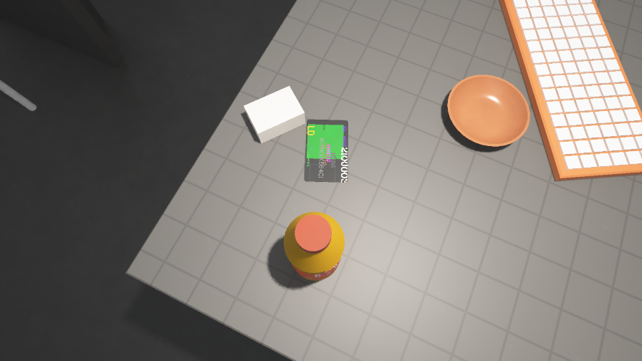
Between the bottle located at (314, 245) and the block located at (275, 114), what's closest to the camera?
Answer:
the bottle
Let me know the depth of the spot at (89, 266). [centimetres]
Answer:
122 cm
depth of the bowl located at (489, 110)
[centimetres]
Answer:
48 cm
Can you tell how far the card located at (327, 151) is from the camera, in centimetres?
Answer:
47 cm
